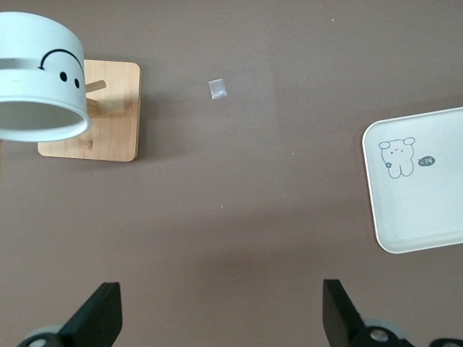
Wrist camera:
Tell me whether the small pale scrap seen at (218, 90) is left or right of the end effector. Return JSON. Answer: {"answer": "left"}
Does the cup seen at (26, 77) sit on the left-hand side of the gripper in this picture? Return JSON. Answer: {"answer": true}
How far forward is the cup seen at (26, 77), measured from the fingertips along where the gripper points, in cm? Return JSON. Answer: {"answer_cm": 11}
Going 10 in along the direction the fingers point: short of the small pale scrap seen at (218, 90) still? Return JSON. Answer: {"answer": true}
